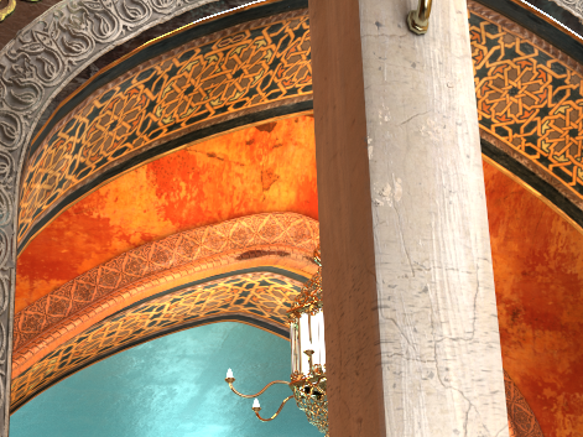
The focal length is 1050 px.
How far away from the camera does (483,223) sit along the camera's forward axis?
179 centimetres

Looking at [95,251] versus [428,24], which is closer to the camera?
[428,24]

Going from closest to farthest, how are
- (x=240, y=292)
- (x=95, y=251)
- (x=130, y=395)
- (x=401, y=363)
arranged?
(x=401, y=363) < (x=95, y=251) < (x=240, y=292) < (x=130, y=395)

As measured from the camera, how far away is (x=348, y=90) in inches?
75.2

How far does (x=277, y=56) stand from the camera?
5155 millimetres

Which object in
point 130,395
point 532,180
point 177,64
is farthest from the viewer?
point 130,395

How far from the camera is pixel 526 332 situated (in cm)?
816

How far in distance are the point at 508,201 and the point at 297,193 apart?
5.47 feet

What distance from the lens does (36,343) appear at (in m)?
6.94

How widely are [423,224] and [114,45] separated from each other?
2648 millimetres

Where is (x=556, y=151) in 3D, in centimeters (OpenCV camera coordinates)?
(143, -39, 579)

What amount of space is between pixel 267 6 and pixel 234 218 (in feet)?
10.3

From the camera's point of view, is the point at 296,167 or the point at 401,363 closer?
the point at 401,363

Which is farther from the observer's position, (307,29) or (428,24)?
(307,29)

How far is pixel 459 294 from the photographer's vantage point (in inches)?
67.5

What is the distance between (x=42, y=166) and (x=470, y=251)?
2.97 m

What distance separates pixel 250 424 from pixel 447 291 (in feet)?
33.0

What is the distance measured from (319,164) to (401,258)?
14.4 inches

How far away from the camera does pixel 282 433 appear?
11.9 meters

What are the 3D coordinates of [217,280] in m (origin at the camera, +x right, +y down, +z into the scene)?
(-0.52, 0.45, 7.79)

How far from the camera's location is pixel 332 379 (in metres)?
1.82

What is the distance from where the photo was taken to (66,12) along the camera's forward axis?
4197 millimetres

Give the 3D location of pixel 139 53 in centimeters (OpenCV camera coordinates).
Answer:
(-57, -60, 439)
